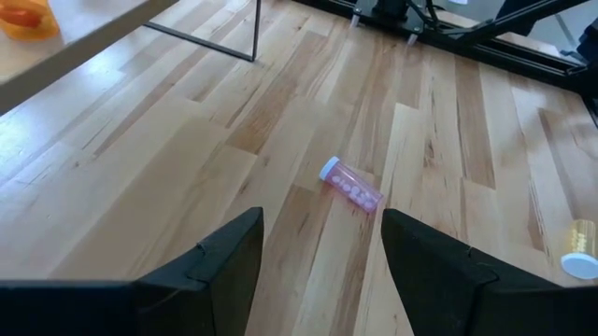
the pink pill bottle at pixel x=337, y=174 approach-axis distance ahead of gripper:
0.18 meters
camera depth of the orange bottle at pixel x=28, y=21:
0.15 meters
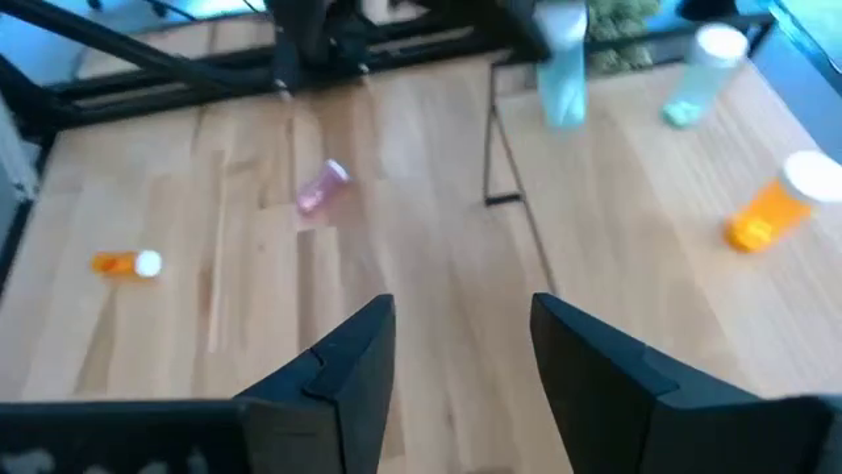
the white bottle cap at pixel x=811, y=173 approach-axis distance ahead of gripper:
0.10 meters
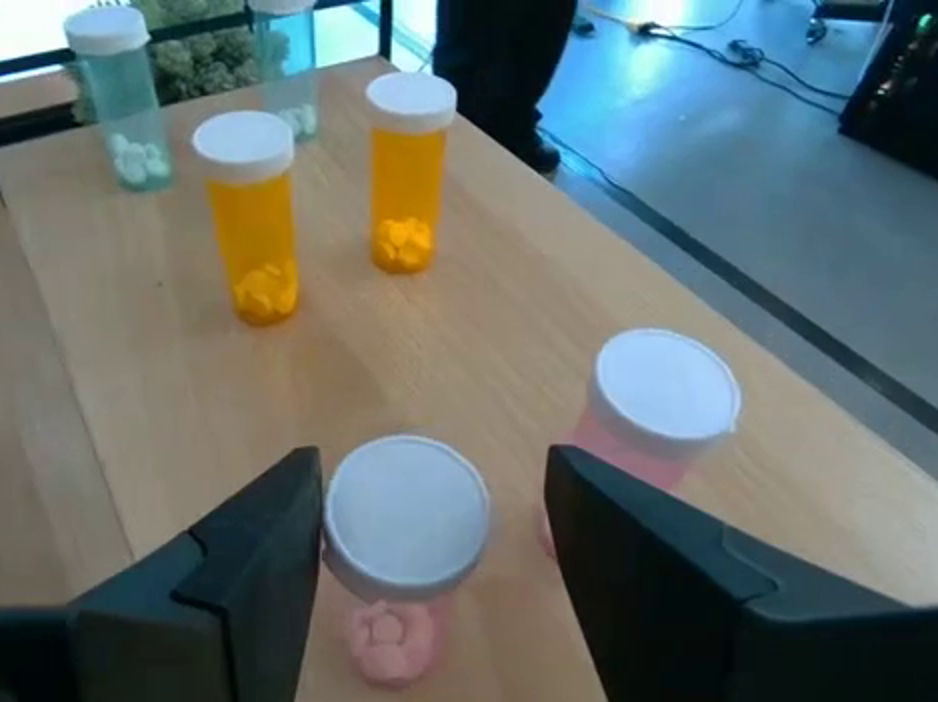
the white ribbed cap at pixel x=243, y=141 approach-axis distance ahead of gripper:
0.08 meters
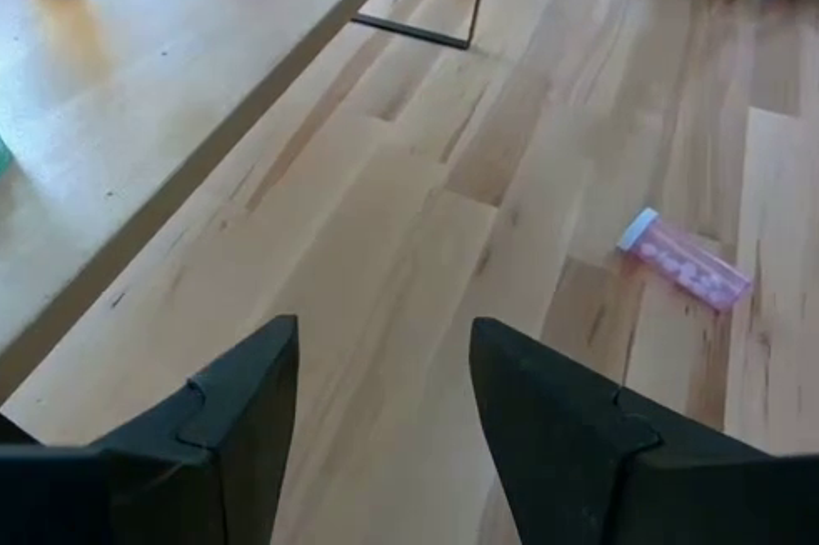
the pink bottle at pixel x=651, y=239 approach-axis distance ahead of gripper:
0.18 meters
